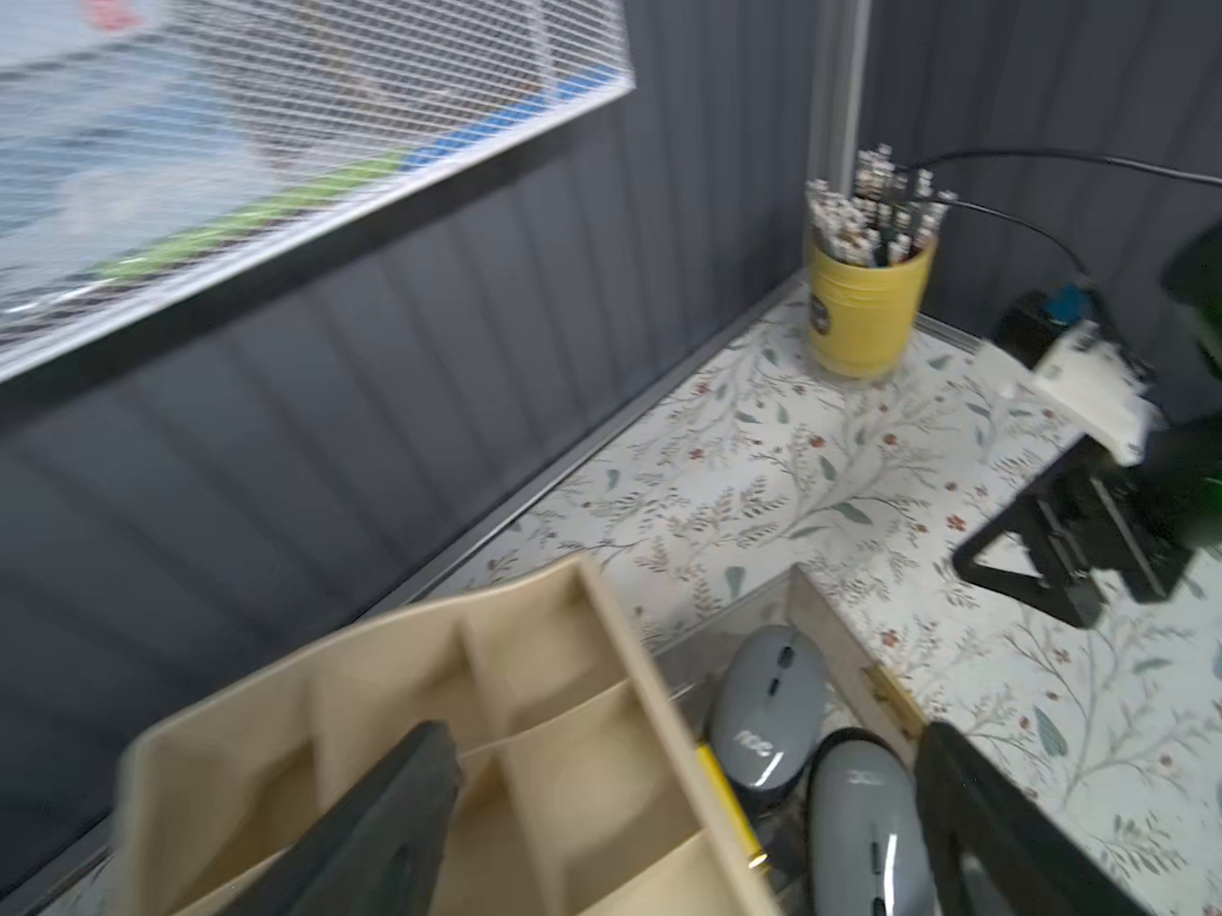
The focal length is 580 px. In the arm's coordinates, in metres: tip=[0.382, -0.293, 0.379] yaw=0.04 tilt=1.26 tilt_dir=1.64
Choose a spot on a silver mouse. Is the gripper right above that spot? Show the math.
Silver mouse: pixel (775, 693)
Where the gripper would land: (720, 888)
Gap right in the image: about 0.032 m
Gap up in the image: about 0.101 m
Image right, in the arm's axes = (cos(yaw), sin(yaw)) = (cos(0.04), sin(0.04)) = (0.999, 0.040)
Image up, in the arm's axes = (-sin(yaw), cos(yaw)) = (-0.040, 0.999)
Move = gap right * image right + gap up * image up = 0.032 * (0.999, 0.040) + 0.101 * (-0.040, 0.999) = (0.028, 0.102) m
New position = tip + move = (0.382, -0.293) + (0.028, 0.102) = (0.410, -0.191) m
Length of the move = sqrt(0.028^2 + 0.102^2) = 0.106 m
Lined up (within 0.02 m)? 0.106 >= 0.02, so no
